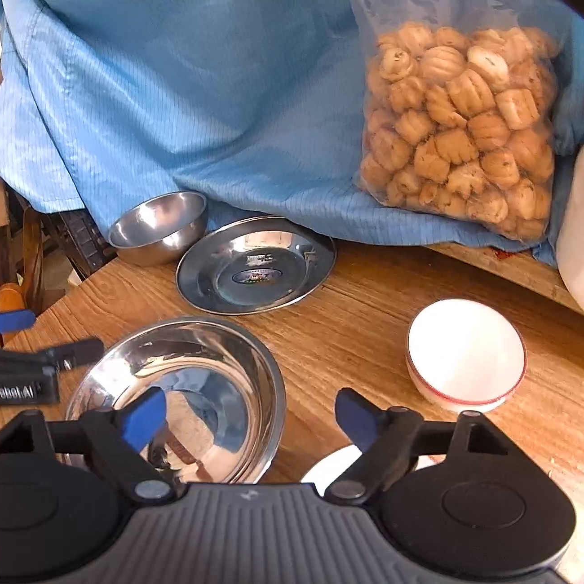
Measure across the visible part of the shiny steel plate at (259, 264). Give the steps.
Real span: about 15.9 cm
Edges: (177, 287), (333, 243)
Span in the image = sqrt((333 - 177)^2 + (287 - 243)^2) = 162 px
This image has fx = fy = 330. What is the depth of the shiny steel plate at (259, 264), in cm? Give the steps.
Depth = focal length * real span / span in the image = 330 * 15.9 / 162 = 32.4 cm
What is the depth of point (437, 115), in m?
0.170
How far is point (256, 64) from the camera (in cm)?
27.6
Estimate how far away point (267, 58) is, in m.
0.269
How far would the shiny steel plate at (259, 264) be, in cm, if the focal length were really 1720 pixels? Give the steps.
Depth = focal length * real span / span in the image = 1720 * 15.9 / 162 = 168.8 cm
